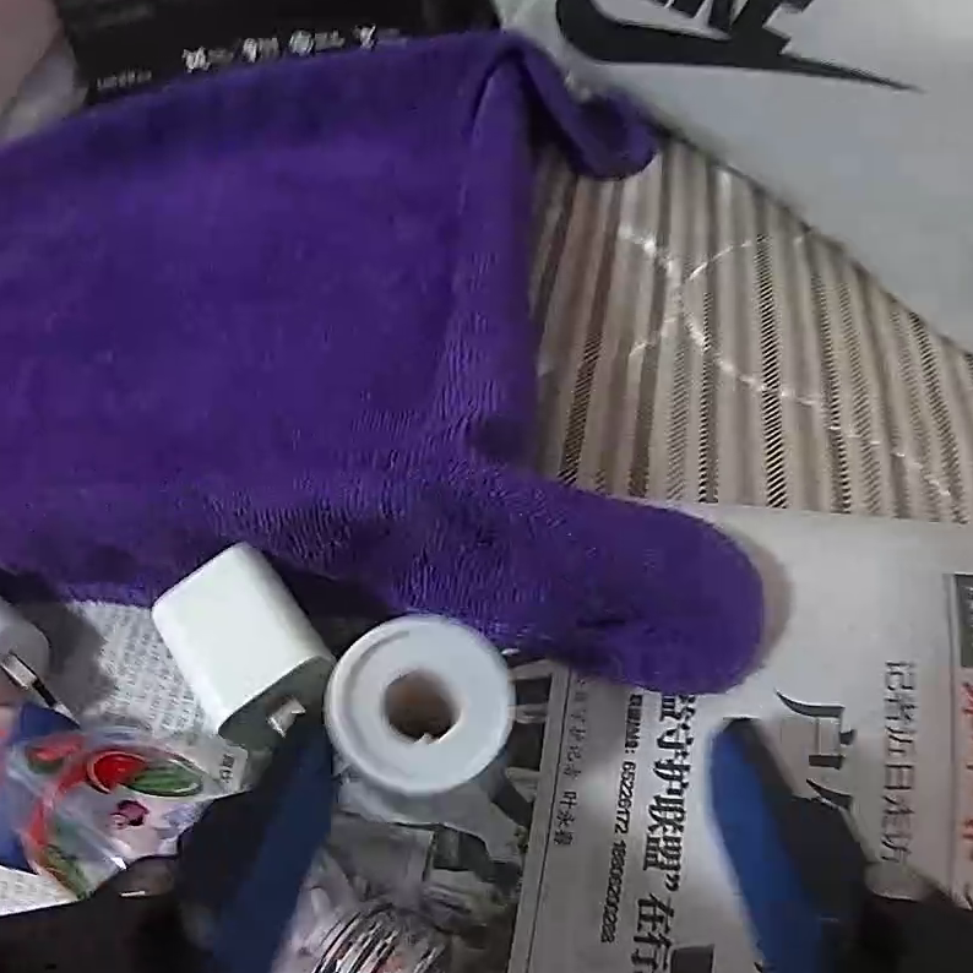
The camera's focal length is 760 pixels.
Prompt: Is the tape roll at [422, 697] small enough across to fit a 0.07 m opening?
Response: yep

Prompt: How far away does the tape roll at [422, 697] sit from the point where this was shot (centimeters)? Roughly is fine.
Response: roughly 12 cm

